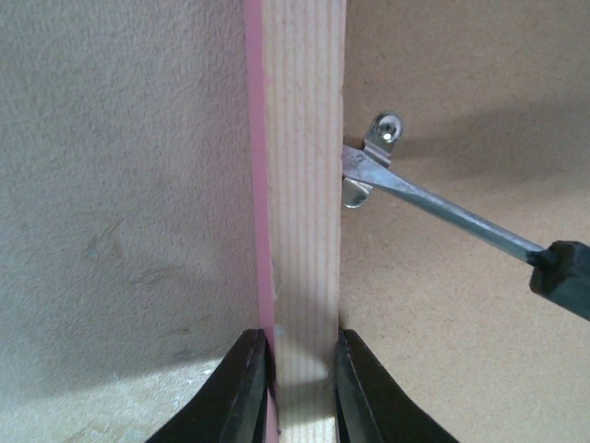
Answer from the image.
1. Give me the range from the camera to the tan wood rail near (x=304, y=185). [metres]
0.069
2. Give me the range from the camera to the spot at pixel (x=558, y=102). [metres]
0.094
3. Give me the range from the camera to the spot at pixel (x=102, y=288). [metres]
0.084
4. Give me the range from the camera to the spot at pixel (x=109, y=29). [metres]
0.070
